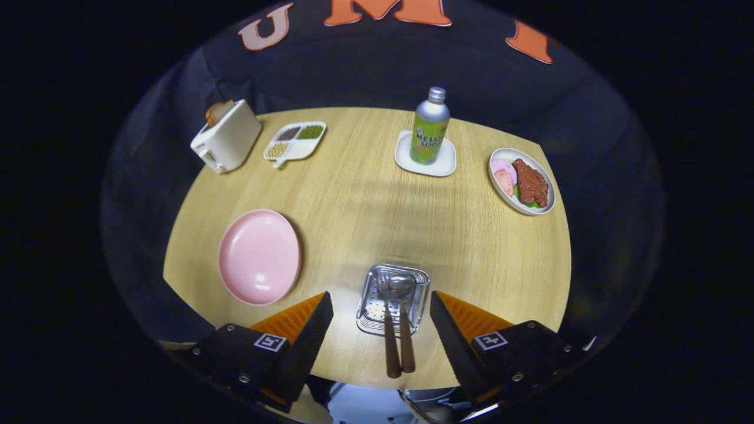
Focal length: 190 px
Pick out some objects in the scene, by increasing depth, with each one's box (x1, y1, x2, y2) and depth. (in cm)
1. metal tray: [356, 263, 430, 338], 25.6 cm
2. green soda bottle: [410, 87, 450, 165], 26.0 cm
3. pink plate: [218, 209, 300, 306], 30.9 cm
4. brown fried meat: [512, 158, 548, 207], 32.5 cm
5. white divided dish: [488, 148, 555, 216], 37.6 cm
6. white divided dish: [394, 130, 457, 177], 38.6 cm
7. white divided dish: [263, 121, 326, 168], 40.9 cm

